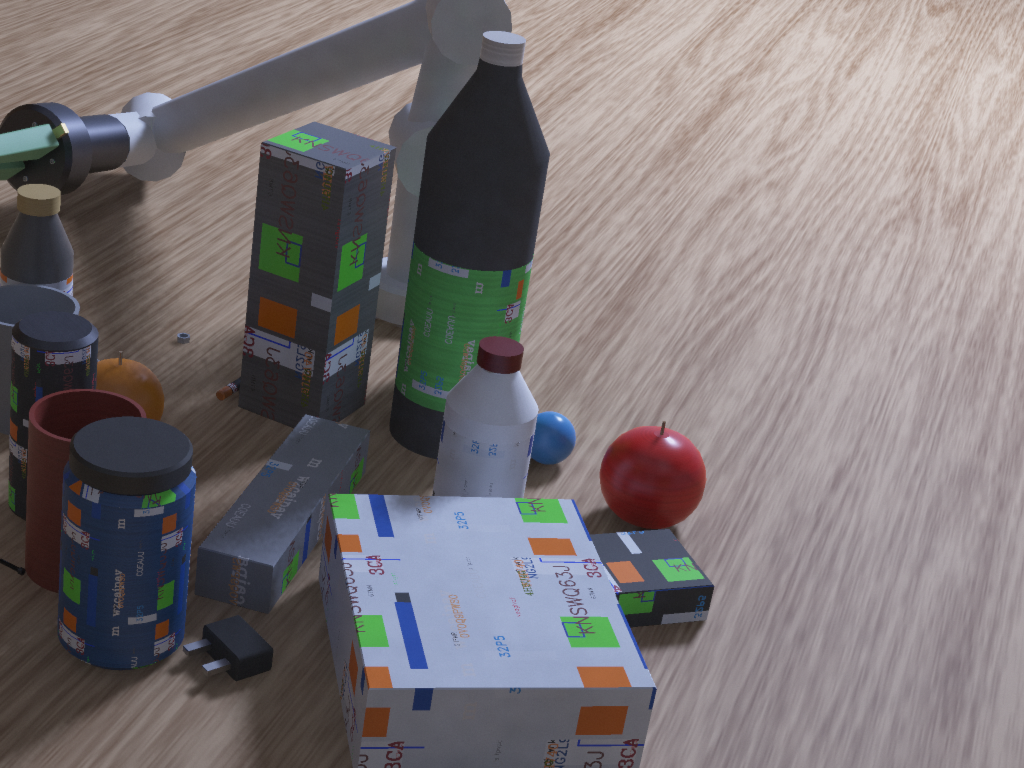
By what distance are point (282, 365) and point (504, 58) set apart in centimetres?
28.4

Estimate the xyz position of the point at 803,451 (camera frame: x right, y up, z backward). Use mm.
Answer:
(233, -54, -1401)

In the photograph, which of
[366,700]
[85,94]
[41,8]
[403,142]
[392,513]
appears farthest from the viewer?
[41,8]

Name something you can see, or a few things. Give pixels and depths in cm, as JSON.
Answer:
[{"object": "box", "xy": [280, 515], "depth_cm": 113.1}]

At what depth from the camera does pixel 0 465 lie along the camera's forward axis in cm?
120.4

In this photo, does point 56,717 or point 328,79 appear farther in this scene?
point 328,79

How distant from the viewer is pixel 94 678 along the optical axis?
39.80 inches

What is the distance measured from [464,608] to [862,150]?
4.254ft

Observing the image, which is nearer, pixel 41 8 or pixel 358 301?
pixel 358 301

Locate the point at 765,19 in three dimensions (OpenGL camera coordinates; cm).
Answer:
(38.9, 55.9, -268.8)

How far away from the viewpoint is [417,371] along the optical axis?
1280 millimetres

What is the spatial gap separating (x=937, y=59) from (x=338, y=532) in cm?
181.5

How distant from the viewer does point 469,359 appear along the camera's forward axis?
126.5cm

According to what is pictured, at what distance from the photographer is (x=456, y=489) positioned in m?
1.178

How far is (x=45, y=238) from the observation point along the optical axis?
125.3cm

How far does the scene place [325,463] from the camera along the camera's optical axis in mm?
1199

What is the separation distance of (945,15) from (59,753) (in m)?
2.319

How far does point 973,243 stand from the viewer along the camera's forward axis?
6.255 feet
